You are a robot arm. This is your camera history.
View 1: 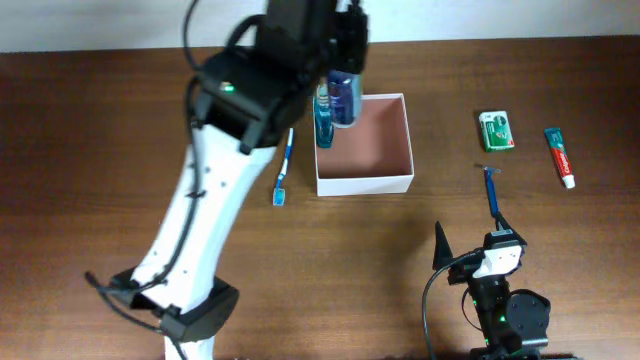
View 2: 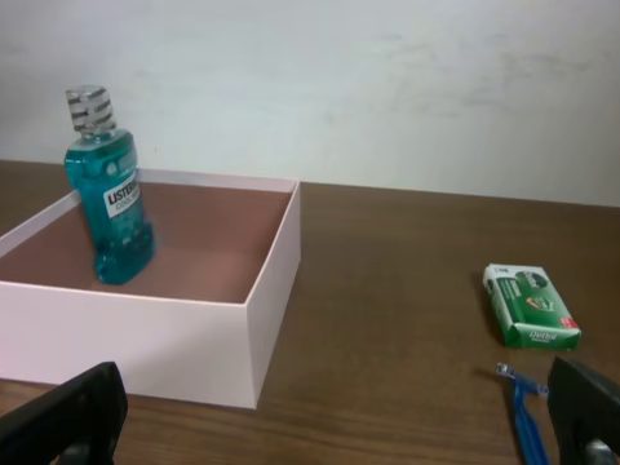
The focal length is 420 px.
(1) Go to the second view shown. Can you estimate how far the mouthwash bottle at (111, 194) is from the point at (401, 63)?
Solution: 0.383 m.
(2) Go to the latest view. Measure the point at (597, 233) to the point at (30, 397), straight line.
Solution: 0.608 m.
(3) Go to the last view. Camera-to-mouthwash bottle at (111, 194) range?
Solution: 0.360 m.
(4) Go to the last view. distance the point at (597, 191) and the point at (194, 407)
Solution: 0.590 m.
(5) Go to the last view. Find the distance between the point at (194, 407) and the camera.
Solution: 0.291 m.
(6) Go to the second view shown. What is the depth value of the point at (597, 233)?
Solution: 0.511 m.
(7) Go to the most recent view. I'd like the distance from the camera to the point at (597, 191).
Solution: 0.573 m.
